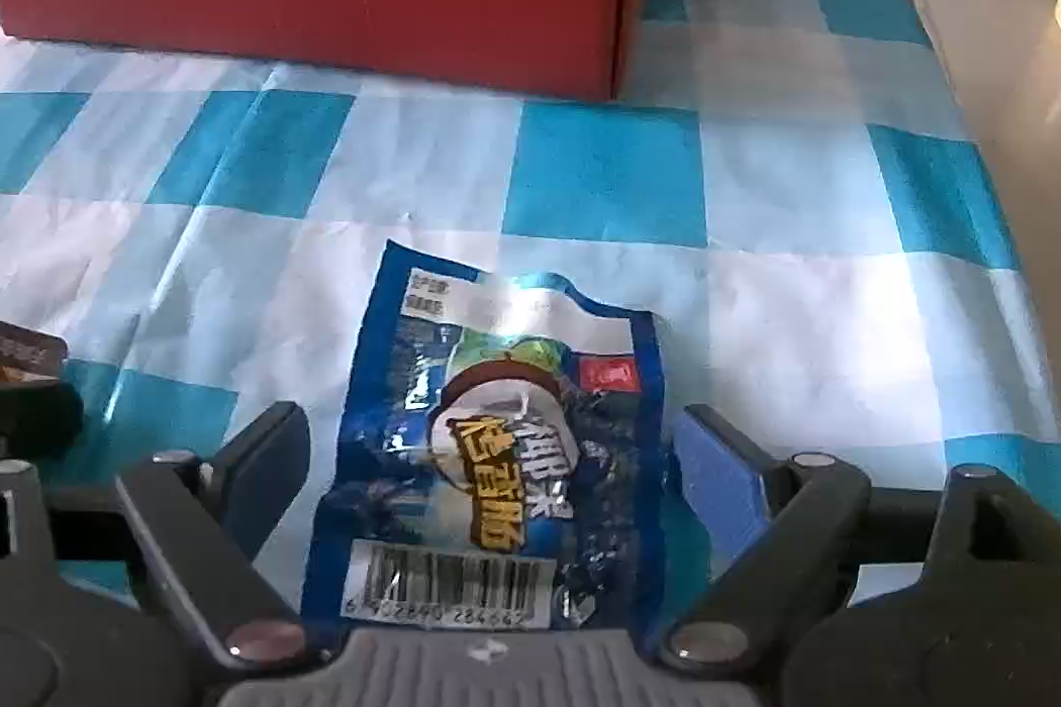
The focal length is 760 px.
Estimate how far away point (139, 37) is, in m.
0.264
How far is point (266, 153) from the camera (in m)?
0.224
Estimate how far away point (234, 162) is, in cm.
22.2
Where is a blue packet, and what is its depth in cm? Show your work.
Location: (496, 451)
Edges: (339, 433), (664, 485)
Size in the image = sqrt((664 - 339)^2 + (485 - 433)^2) = 329 px
Real size ≈ 6.0 cm
Depth = focal length * real size / size in the image = 760 * 6.0 / 329 = 13.9 cm
